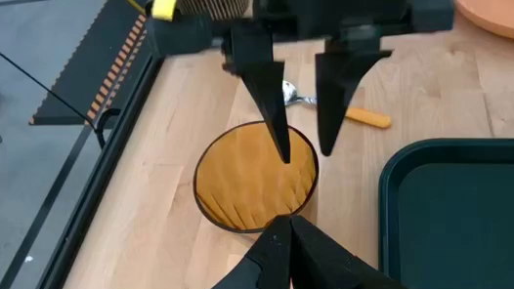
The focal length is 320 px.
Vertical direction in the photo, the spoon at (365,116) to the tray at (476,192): down.
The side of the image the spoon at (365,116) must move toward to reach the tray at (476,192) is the right.
